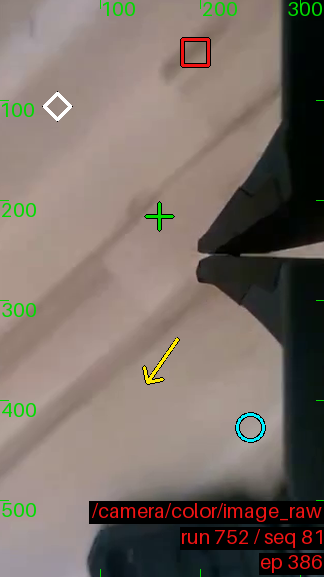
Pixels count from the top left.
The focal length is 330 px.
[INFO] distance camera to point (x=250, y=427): 7 in
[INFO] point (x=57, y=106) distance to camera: 6 in
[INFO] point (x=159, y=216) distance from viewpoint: 6 in
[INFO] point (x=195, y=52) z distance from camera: 6 in
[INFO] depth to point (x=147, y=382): 7 in
